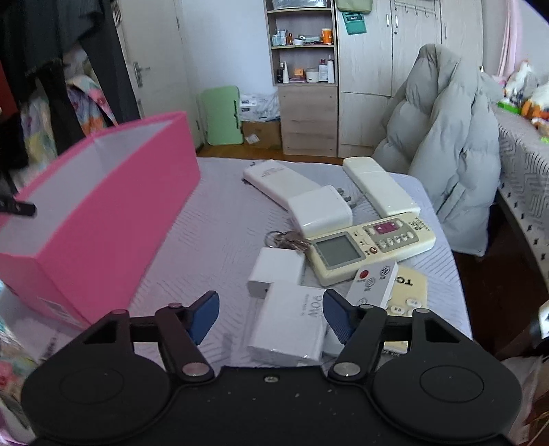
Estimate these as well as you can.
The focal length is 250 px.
1. what is distance between the white charger block located at 292,324 and the small white remote located at 372,283
(in mm) No need to be exact.
71mm
2. depth of the screen located at 338,250
(in mm) No need to be exact.
227mm
3. Guess how far the small white remote located at 372,283 is from the lens. (in mm) No need to be exact.
185mm
4. how far away is the point at 292,20 from the camera in this shot
(in mm) No need to be exact.
1446mm
5. Depth estimate for the white charger block located at 292,324, please. (in mm) No need to be exact.
165mm
6. How far into the scene is the smaller white adapter located at 276,269, counting from the camera in mm? No need to be exact.
210mm
7. Where along the depth axis is the point at 351,183, counting from the camera in mm? No need to be exact.
337mm
8. What's the z-distance of the grey puffer coat located at 453,137 from the camera in mm? No need to be exact.
495mm
